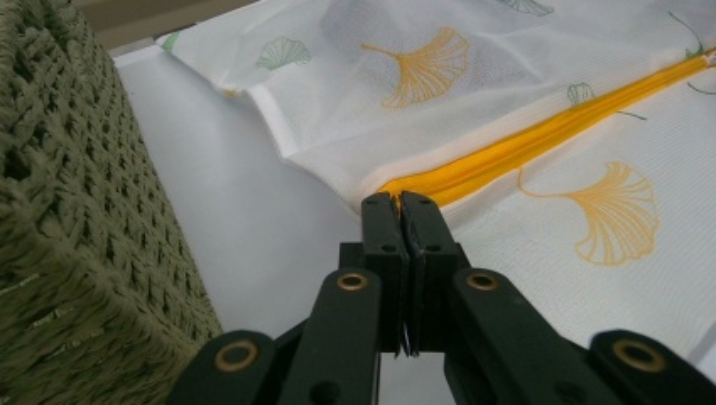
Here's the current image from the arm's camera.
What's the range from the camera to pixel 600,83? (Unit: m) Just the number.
0.226
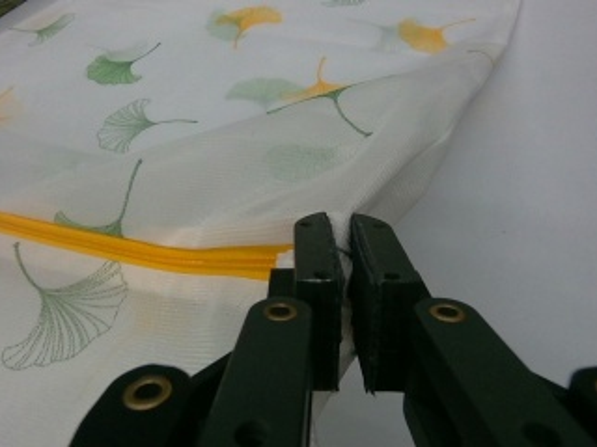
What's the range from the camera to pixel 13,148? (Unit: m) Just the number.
0.252
